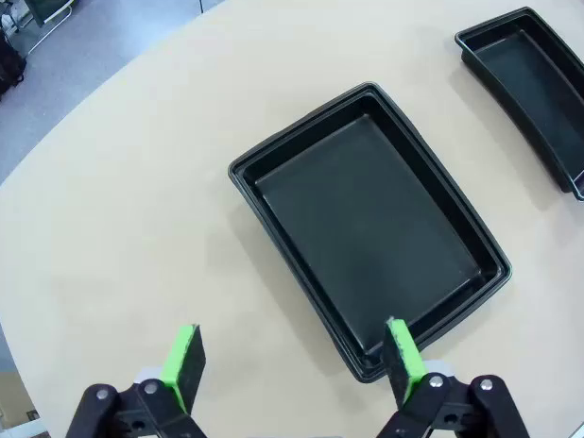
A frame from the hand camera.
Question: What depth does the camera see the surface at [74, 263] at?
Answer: about 28.8 centimetres

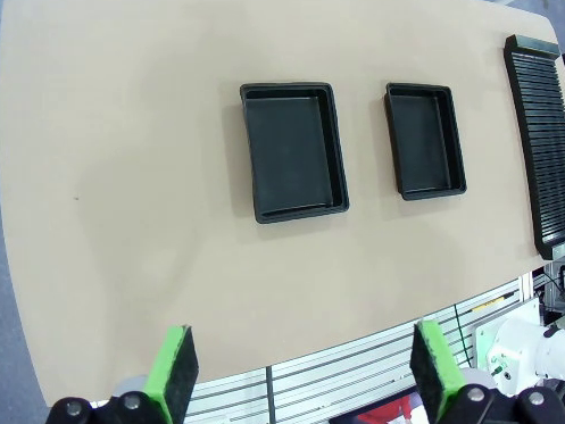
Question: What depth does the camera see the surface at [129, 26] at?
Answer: about 51.3 centimetres

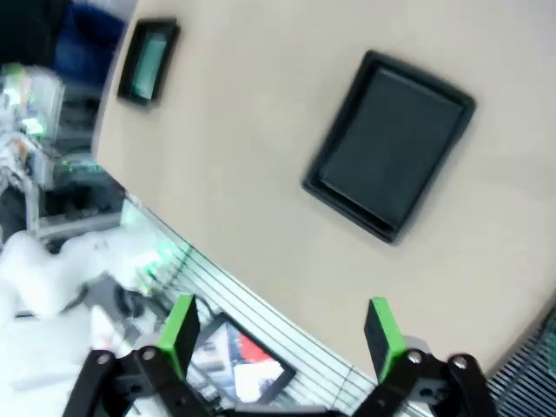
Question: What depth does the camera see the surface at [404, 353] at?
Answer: about 9.3 centimetres

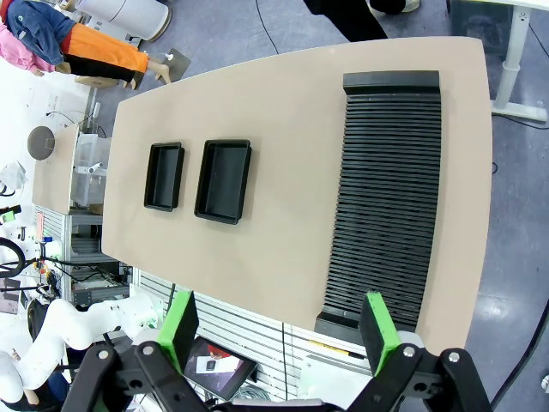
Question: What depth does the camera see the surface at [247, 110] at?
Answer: about 69.9 centimetres

